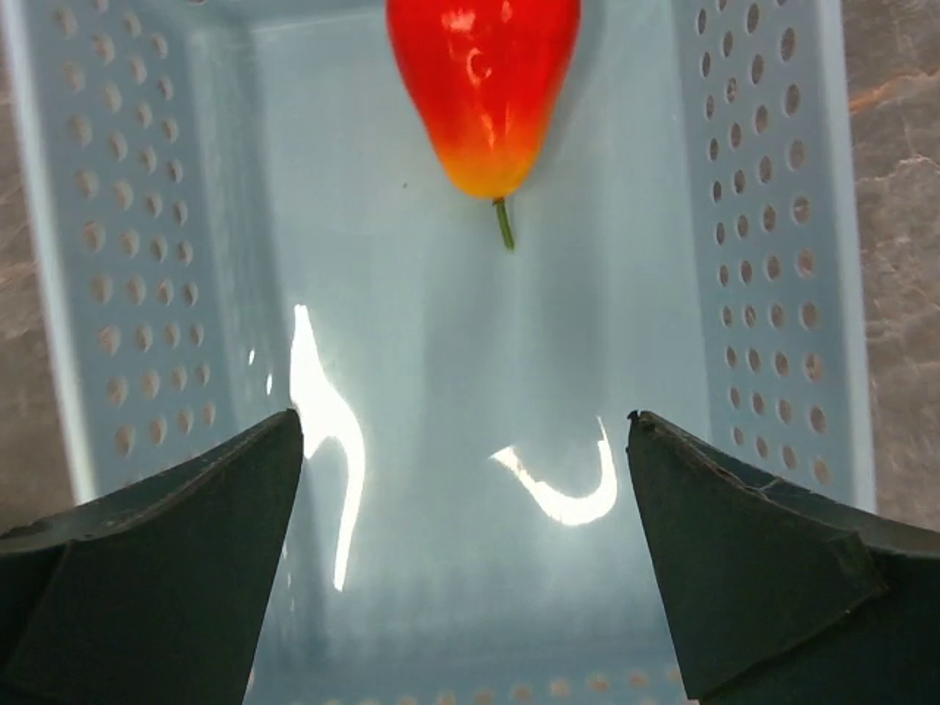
Q: For a person standing where the camera is and facing the same way, which hand, left or right, is nearer to the light-blue basket at (259, 246)?
A: left
Q: Before grasping, the arm should get the light-blue basket at (259, 246) into the image centre. Should the camera yaw right or left?
A: left
